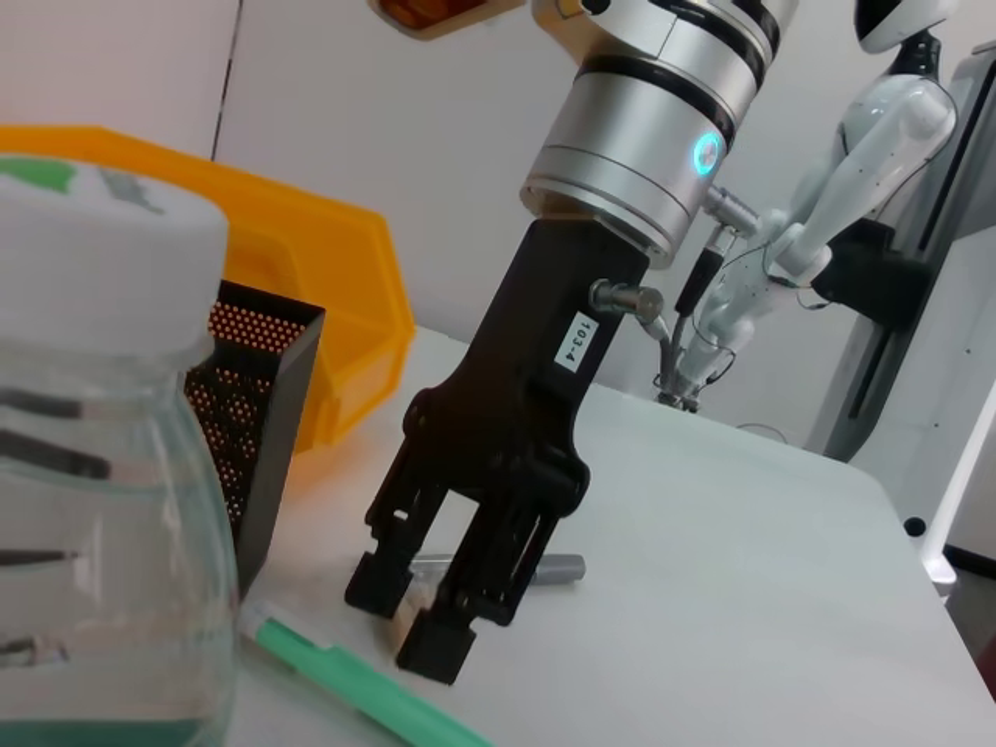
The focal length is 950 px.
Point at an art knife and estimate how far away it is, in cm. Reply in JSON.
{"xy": [360, 683], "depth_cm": 31.4}
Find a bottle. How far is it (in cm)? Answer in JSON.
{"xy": [94, 466], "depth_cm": 11.9}
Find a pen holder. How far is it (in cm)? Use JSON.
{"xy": [257, 405], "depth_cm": 30.2}
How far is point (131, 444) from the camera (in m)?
0.122
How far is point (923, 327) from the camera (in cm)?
186.3
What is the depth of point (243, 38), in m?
0.793
